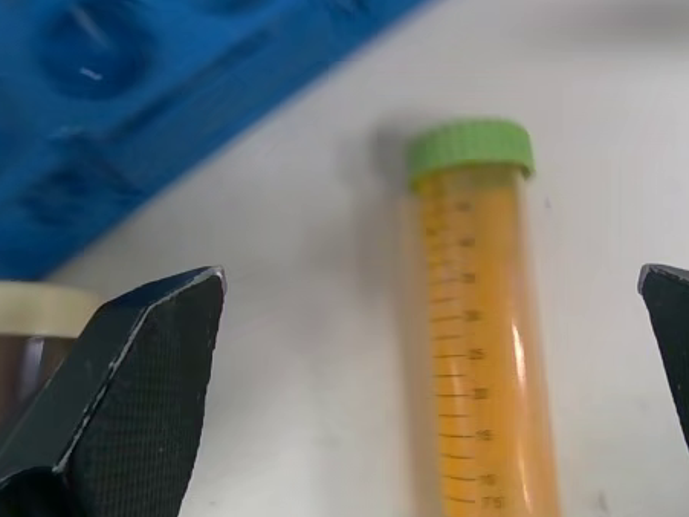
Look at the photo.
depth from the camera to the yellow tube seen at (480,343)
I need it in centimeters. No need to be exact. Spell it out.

Sixteen centimetres

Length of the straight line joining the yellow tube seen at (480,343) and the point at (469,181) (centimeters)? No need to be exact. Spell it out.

Four centimetres

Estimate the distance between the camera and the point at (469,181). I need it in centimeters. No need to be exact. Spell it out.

Sixteen centimetres

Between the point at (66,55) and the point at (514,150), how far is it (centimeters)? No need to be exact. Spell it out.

Twelve centimetres

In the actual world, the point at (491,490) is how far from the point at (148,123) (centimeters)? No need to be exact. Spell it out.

Thirteen centimetres

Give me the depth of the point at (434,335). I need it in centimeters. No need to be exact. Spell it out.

Sixteen centimetres

